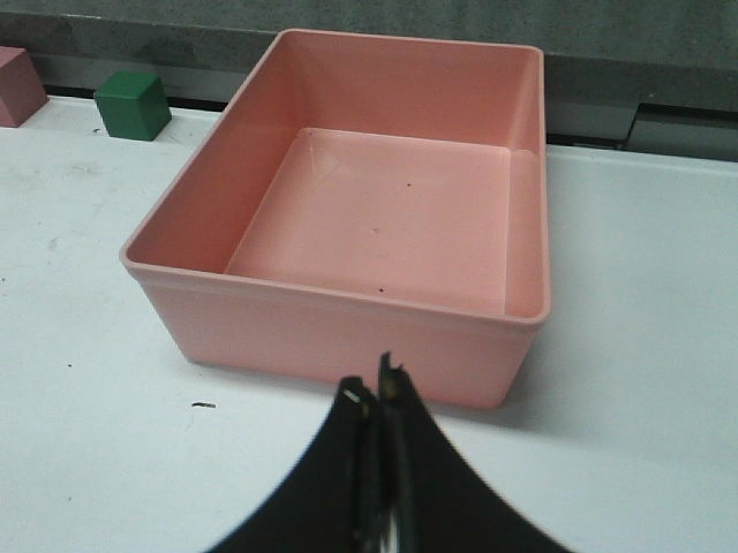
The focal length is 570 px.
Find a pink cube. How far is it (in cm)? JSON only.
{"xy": [21, 91], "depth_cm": 60.3}
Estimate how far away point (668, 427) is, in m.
0.356
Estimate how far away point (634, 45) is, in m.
0.520
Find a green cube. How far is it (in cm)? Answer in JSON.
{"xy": [132, 98], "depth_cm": 55.4}
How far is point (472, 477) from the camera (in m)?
0.077
